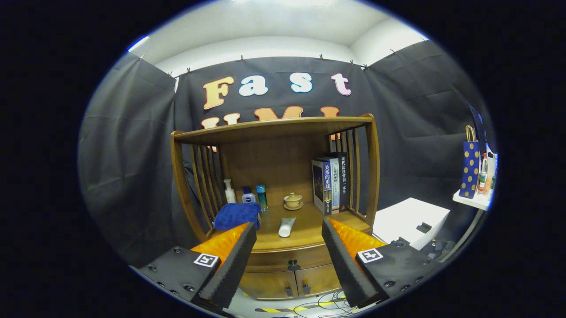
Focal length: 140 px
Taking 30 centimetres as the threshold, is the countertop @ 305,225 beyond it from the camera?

Yes.

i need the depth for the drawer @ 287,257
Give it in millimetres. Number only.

369

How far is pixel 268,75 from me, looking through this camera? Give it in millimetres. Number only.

1143

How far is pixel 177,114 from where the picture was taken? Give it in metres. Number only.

1.042

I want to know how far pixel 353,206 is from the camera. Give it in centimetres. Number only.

56.9

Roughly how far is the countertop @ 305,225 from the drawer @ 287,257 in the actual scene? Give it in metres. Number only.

0.176

